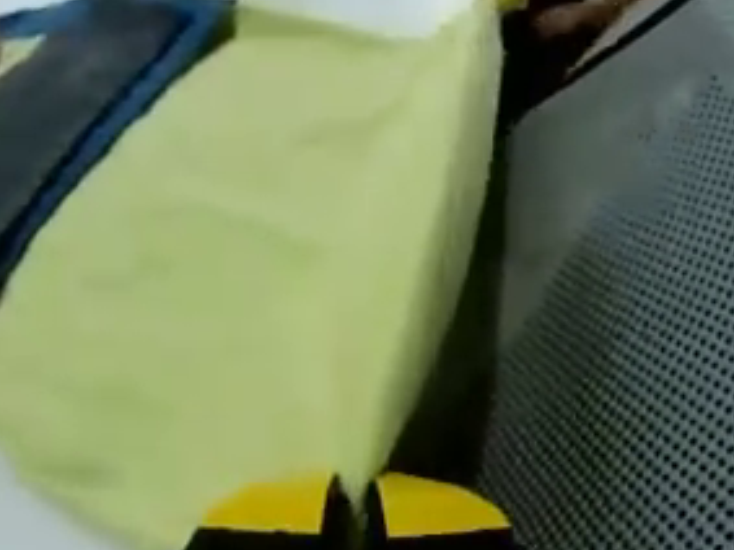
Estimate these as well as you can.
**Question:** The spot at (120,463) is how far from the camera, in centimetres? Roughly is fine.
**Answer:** 18 centimetres.

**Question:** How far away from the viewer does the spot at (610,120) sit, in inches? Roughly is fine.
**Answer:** 8 inches.

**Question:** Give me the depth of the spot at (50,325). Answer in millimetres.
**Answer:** 204 millimetres.

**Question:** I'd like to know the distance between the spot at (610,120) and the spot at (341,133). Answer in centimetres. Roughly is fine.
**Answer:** 15 centimetres.

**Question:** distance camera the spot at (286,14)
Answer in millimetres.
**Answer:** 365 millimetres.

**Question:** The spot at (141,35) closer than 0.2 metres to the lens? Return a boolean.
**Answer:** False

